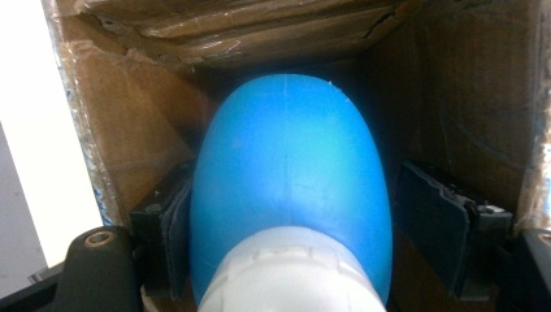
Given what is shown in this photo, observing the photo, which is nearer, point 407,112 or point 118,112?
point 118,112

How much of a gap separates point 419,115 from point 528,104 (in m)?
0.049

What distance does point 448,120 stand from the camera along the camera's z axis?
0.092 m

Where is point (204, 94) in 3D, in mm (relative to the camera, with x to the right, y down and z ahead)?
(-33, -29, 130)

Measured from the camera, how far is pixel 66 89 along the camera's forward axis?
63 mm

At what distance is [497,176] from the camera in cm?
6.4

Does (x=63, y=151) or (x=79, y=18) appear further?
(x=63, y=151)

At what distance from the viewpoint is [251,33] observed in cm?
11.2

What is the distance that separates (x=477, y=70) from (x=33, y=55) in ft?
1.061

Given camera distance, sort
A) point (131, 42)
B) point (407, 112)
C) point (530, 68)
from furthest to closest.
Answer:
point (407, 112), point (131, 42), point (530, 68)

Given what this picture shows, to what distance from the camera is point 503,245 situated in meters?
0.061

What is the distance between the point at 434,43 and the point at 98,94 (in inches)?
4.07

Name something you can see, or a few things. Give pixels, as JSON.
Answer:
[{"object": "blue bottle", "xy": [290, 182]}]

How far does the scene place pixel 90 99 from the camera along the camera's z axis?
0.215 ft

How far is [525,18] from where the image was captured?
0.199 ft

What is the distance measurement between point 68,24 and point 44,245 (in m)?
0.305

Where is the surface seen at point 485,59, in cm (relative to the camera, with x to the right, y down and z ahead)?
(5.5, -2.5, 7.3)

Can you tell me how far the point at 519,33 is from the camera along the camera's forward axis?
0.063 meters
